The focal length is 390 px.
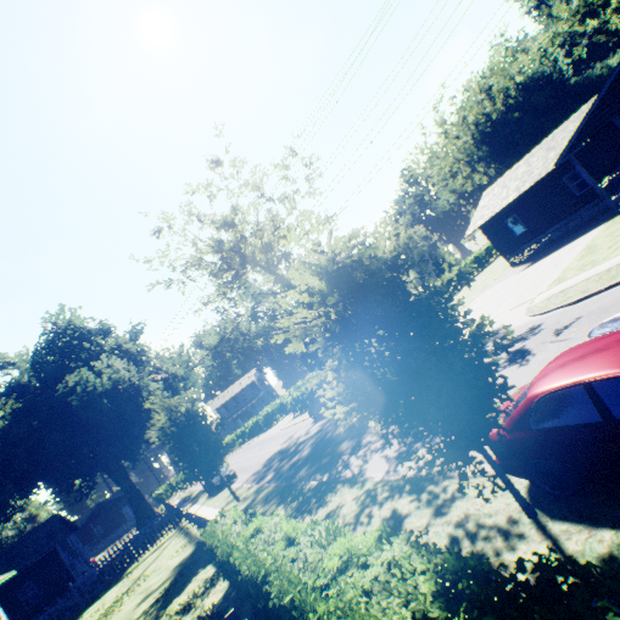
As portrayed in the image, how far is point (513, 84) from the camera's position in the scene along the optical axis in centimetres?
4987

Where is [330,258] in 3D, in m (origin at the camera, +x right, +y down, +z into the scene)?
(0.29, -0.71, 5.56)

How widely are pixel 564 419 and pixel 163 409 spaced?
20.1 metres

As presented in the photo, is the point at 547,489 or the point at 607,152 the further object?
the point at 607,152

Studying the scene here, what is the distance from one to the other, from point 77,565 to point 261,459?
17176 mm

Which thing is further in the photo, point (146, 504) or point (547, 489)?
point (146, 504)

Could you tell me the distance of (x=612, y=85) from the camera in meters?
19.7

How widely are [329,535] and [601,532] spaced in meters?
3.34

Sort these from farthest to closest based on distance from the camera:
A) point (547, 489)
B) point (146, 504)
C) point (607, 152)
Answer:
1. point (146, 504)
2. point (607, 152)
3. point (547, 489)

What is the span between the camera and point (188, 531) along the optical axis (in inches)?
948

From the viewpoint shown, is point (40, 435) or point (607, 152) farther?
point (40, 435)

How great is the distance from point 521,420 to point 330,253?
377 cm

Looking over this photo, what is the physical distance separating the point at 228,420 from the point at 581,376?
74552mm

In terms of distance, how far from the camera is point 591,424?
16.1ft

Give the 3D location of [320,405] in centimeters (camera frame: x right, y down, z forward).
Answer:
(80, 719, 2903)

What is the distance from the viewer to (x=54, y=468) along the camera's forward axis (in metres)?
36.3

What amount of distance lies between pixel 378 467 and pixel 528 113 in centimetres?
5419

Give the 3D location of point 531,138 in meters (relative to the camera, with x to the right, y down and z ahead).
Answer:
(27.83, -21.46, 50.11)

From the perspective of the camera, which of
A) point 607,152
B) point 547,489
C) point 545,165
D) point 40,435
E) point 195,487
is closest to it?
point 547,489

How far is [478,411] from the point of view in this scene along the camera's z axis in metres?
5.24

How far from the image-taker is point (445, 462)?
5.25 meters

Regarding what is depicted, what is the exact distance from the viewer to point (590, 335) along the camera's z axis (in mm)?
10318

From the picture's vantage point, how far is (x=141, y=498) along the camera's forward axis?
44280 millimetres
